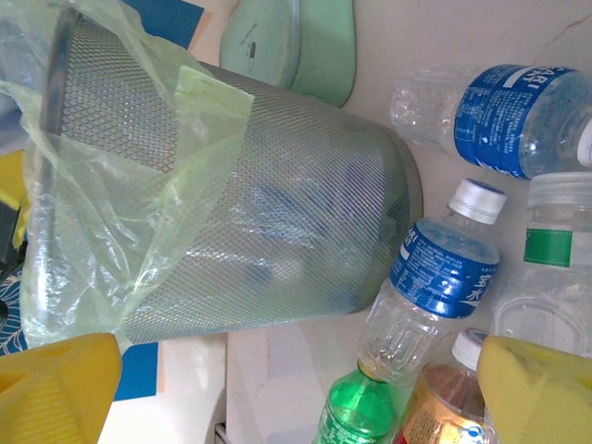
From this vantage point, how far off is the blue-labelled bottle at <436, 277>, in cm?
23.8
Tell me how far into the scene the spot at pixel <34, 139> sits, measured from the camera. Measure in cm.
16.2
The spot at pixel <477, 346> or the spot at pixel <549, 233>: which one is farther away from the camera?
spot at pixel <477, 346>
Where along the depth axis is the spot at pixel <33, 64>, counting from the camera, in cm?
17.1
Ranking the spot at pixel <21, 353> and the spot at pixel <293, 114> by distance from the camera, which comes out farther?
spot at pixel <293, 114>
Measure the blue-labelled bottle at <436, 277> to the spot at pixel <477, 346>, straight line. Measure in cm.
4.7
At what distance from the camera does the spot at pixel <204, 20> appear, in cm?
60.9
